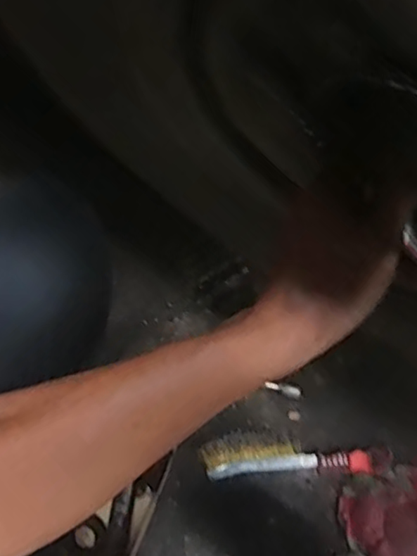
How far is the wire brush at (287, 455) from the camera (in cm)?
71.1
